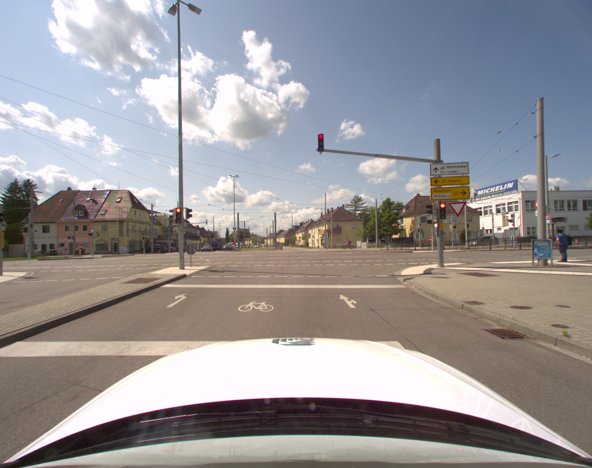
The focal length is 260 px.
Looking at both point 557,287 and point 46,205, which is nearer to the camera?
point 557,287

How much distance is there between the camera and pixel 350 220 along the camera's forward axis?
2520 inches

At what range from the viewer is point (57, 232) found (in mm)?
46962

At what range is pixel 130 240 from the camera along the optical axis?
49.2 metres

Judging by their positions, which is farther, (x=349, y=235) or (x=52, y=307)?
(x=349, y=235)

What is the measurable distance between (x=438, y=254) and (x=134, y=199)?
183 feet

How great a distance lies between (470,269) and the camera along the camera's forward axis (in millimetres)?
11998

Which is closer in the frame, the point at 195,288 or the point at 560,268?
the point at 195,288

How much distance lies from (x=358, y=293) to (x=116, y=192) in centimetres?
5981

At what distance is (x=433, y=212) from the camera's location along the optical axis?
48910 mm

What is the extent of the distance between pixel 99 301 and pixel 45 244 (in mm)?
57862

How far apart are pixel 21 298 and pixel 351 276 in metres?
10.7

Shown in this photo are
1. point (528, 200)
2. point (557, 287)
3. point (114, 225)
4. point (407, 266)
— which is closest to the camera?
point (557, 287)

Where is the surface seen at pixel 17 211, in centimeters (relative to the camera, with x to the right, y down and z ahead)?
(-8504, -675, 7786)

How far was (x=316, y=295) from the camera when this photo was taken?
7.23 m

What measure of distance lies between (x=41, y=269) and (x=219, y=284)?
1505 centimetres

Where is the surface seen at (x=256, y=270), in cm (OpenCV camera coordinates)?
(-197, 178, 1294)

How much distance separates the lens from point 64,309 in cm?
516

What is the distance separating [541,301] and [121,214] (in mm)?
56667

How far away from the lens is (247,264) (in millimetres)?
15686

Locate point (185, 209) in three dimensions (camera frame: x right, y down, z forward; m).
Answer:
(-5.73, -1.24, 13.49)

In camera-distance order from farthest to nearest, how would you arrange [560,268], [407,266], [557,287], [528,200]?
[528,200], [407,266], [560,268], [557,287]

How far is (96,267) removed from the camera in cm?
1660
